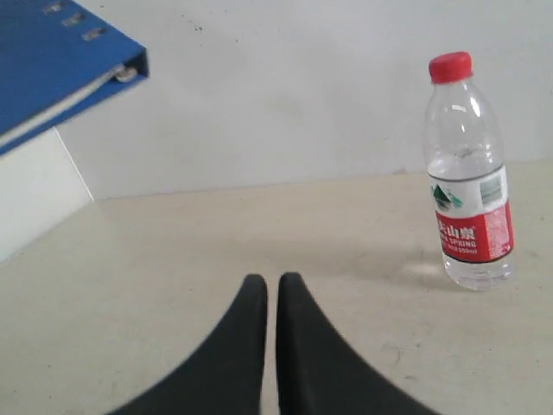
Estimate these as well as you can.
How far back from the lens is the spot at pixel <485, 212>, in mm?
Approx. 381 mm

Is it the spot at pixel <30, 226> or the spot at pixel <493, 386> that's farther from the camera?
The spot at pixel <30, 226>

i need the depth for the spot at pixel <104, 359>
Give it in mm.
Approx. 515 mm

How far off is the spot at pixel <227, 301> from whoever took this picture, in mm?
Approx. 539 mm

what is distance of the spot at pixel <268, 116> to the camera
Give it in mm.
Approx. 764 mm

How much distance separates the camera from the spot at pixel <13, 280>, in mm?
Approx. 839 mm

